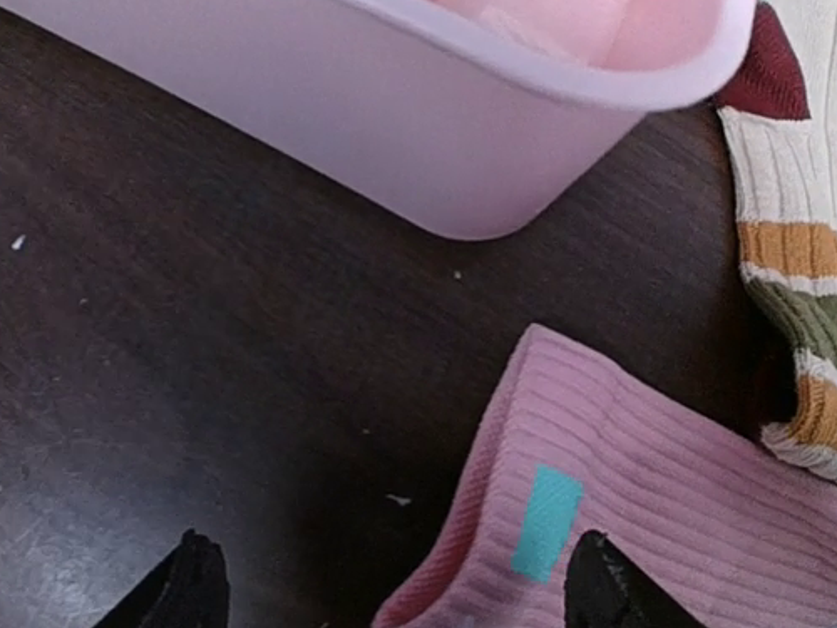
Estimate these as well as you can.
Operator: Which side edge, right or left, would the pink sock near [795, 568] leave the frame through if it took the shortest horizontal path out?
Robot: right
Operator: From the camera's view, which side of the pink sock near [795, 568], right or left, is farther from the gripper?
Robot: right
